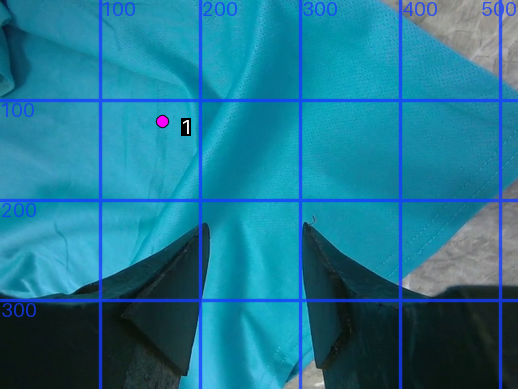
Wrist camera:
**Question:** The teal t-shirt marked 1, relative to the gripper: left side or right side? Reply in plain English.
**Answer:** With the gripper as reference, the teal t-shirt marked 1 sits to the left.

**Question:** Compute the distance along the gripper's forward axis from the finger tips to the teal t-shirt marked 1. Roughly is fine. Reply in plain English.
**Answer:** Counting only the direction the gripper points, the teal t-shirt marked 1 is ahead of the jaw tips by 94 mm.

